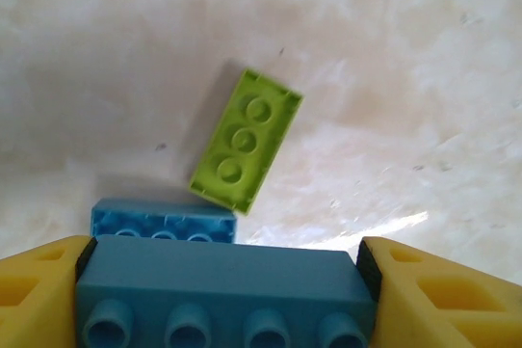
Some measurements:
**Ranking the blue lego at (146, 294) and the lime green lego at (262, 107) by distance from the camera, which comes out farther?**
That's the lime green lego.

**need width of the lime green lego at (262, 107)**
About 31 mm, judging by the image.

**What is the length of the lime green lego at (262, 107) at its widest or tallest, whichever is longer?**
It's about 65 mm long.

